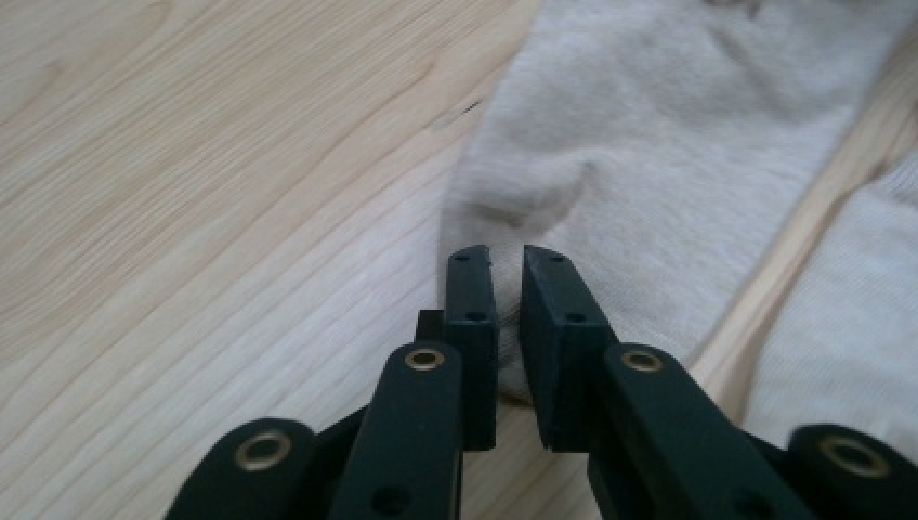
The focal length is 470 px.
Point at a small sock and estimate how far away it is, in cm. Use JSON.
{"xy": [836, 369], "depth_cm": 10.4}
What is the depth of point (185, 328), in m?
0.122
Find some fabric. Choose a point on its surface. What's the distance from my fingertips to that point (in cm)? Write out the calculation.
Where the fingertips would meet: at (499, 291), depth ≈ 11.4 cm
Fabric: at (670, 113), depth ≈ 11.8 cm
Ahead = object depth - fingertip depth = 11.8 - 11.4 = 0.4 cm
Right of the fingertips ≈ 4.3 cm
Down from the fingertips ≈ -4.4 cm
Total distance = √(ahead² + right² + down²) = √(0.4² + 4.3² + (-4.4)²) = 6.2 cm
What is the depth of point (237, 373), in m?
0.116
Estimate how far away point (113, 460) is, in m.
0.111
